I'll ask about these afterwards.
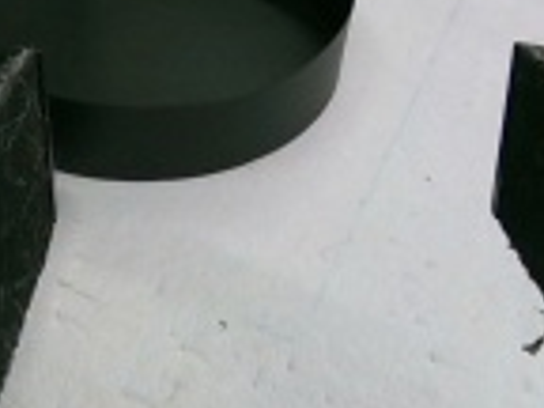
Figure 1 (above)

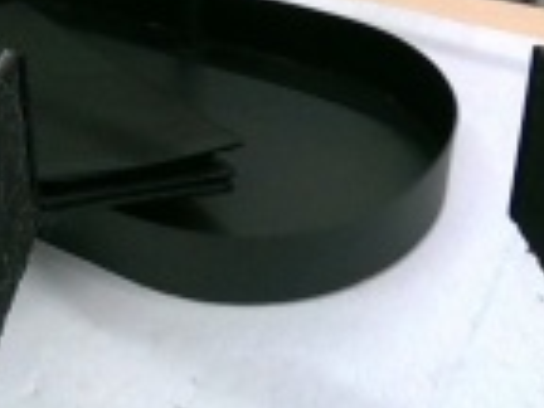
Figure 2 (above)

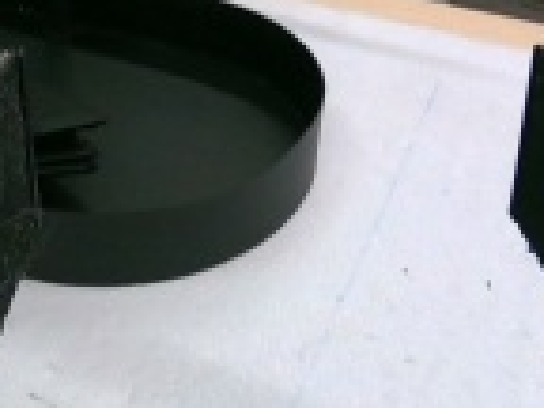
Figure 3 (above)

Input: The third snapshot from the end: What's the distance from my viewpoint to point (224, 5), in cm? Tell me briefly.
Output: Measured from the camera, point (224, 5) is 33.4 centimeters away.
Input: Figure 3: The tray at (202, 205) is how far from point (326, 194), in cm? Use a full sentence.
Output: The estimated distance from the tray at (202, 205) to point (326, 194) is 6.8 centimeters.
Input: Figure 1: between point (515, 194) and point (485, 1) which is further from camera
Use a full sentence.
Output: Seen from the camera, of point (515, 194) and point (485, 1) the further one is point (485, 1).
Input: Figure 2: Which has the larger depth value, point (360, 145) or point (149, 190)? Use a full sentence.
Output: Comparing how far point (360, 145) and point (149, 190) are from the camera, the farther is point (360, 145).
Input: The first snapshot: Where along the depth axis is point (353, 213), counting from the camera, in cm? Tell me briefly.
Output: The range from the camera to point (353, 213) is 25.5 centimeters.
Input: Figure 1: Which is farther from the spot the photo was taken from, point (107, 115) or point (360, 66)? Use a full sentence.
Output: Of point (107, 115) and point (360, 66), the camera is farther from point (360, 66).
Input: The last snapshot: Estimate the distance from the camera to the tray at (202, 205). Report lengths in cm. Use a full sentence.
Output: Relative to the camera, the tray at (202, 205) sits at a depth of 24.3 centimeters.
